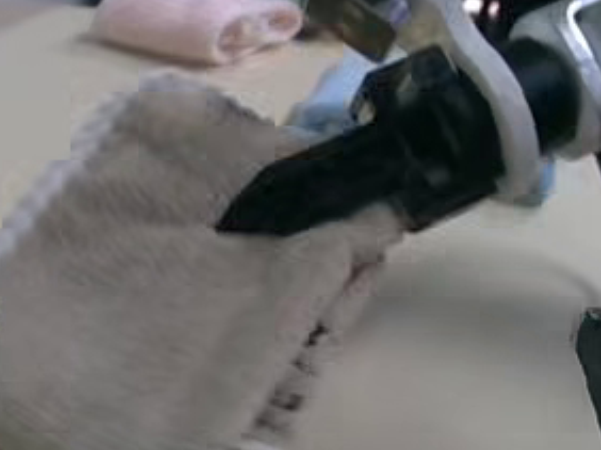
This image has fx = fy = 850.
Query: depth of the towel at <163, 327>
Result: 28.0 cm.
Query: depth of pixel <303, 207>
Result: 31.3 cm.
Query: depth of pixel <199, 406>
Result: 25.0 cm.
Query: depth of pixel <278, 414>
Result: 27.0 cm.
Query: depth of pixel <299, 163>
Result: 31.7 cm.
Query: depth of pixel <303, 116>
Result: 51.6 cm.
